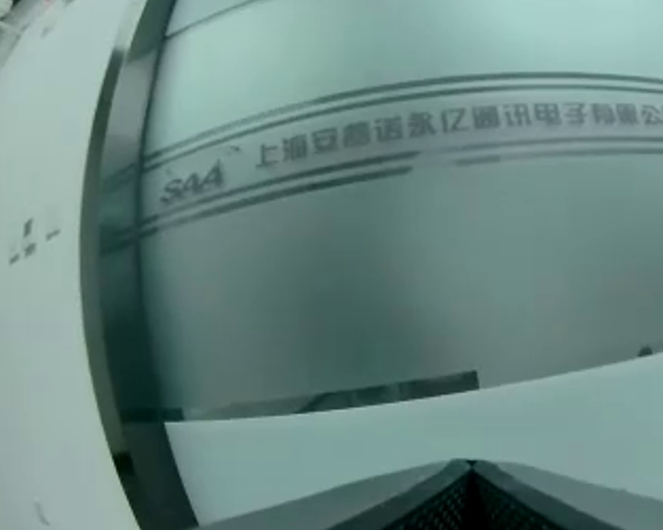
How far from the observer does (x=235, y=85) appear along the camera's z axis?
2.624 feet

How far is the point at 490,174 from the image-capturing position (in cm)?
56.2

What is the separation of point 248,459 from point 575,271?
2.648ft

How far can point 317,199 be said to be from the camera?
67.7cm

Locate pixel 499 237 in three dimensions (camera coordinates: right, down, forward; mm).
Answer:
(308, -59, 543)

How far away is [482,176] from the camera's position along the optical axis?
567mm

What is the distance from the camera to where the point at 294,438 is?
641 millimetres

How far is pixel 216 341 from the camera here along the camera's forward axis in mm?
727

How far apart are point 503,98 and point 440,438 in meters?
0.718

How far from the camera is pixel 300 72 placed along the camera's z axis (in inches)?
29.07

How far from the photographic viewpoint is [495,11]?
60.1 cm

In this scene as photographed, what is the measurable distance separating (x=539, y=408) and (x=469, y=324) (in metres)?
0.222

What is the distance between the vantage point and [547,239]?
1.670 feet

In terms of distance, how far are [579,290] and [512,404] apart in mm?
266

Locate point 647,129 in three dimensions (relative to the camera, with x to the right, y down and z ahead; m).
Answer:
(0.647, -0.339, 0.449)

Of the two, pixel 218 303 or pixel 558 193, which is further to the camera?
pixel 218 303

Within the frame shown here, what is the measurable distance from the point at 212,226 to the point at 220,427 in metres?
0.439

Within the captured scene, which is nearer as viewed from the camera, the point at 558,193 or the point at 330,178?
the point at 558,193

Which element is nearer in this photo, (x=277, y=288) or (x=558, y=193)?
(x=558, y=193)

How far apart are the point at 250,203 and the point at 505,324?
1.924ft

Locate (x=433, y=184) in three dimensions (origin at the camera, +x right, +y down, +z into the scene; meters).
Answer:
(0.190, -0.161, 0.598)
